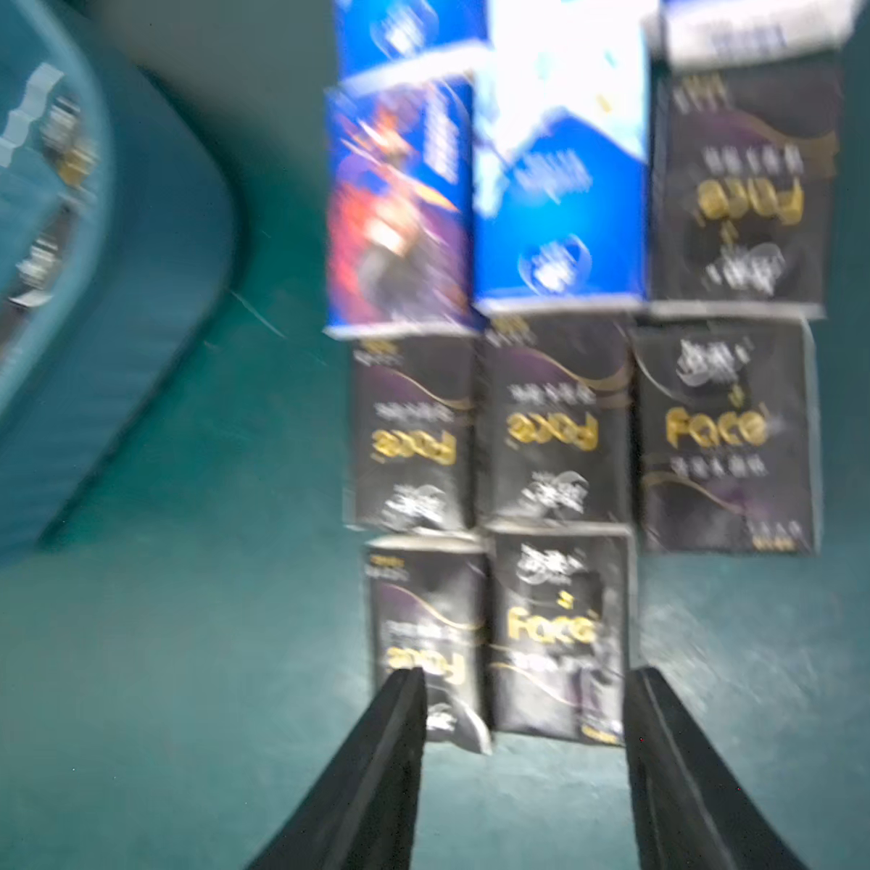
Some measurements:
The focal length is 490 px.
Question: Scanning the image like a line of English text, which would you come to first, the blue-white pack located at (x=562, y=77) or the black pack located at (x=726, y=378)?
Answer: The blue-white pack.

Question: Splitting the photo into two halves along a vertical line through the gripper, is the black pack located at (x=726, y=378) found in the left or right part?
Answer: Right.

